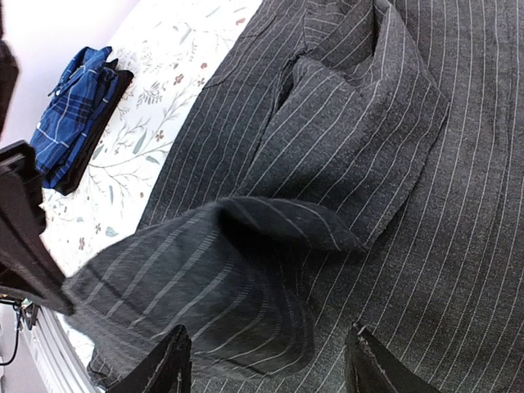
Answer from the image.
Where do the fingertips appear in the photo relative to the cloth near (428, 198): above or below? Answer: In the photo, the fingertips are below the cloth near (428, 198).
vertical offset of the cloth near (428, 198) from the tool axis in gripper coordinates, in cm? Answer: Go 2.2 cm up.
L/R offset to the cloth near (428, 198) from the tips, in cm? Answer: Estimate: 9.9 cm to the right.
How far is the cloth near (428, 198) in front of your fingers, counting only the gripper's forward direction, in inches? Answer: 2.8 in in the pointing direction.
